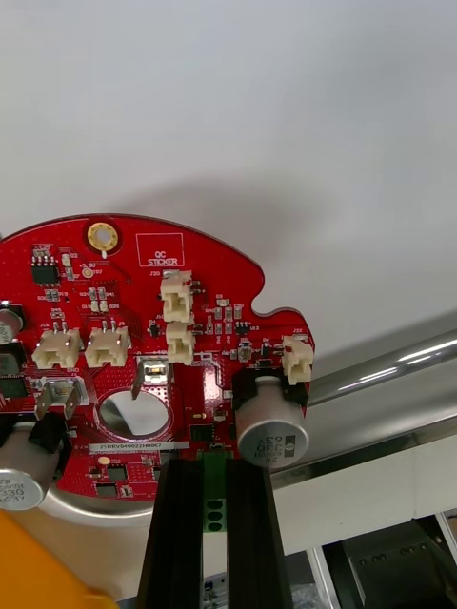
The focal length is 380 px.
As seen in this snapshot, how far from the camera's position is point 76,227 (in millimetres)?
85

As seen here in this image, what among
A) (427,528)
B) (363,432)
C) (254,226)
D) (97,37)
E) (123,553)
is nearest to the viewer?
(97,37)

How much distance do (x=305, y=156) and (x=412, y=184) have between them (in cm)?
3.9

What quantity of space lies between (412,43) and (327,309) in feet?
0.283

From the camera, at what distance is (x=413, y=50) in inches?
4.04

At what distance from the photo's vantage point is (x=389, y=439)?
0.143m

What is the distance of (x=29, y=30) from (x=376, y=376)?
163 millimetres

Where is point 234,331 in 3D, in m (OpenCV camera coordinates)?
(0.004, 0.010, 0.098)

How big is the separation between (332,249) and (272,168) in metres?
0.036

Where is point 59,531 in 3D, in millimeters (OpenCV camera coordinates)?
(-86, 127, 199)

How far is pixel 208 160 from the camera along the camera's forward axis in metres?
0.111

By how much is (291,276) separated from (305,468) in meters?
0.075

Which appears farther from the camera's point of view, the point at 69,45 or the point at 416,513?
the point at 416,513

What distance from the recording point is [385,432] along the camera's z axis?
0.145 metres

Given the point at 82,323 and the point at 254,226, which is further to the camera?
the point at 254,226

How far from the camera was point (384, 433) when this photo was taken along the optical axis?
0.145 m

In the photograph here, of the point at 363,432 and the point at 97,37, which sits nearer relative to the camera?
the point at 97,37

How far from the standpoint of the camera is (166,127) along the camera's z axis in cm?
10.5

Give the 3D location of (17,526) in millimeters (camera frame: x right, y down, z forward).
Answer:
(-104, 120, 191)

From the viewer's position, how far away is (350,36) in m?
0.099

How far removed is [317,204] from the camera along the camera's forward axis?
122 mm

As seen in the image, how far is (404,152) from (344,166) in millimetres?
19

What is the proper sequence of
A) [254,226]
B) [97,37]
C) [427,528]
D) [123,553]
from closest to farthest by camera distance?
[97,37] < [254,226] < [123,553] < [427,528]
